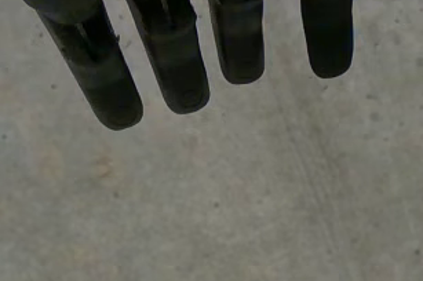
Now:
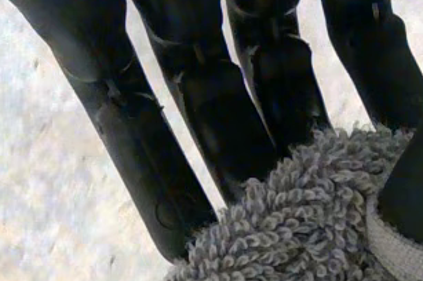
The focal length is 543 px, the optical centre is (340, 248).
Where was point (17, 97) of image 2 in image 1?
[194, 228]
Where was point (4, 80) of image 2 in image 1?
[189, 214]
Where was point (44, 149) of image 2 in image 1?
[202, 273]
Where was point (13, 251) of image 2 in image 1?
out of view
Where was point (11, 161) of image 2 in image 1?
[174, 279]
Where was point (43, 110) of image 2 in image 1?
[210, 242]
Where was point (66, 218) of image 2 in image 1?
out of view
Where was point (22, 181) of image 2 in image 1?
out of view
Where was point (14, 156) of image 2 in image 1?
[177, 275]
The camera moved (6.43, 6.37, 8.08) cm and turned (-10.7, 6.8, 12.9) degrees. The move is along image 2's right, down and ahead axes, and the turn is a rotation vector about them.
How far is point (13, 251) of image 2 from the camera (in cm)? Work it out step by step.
Same point in image 1: out of view, so can't triangulate
Depth by eye ≈ 59.5 cm
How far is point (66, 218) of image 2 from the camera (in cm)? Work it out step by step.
Same point in image 1: out of view, so can't triangulate
Depth by eye ≈ 61.1 cm
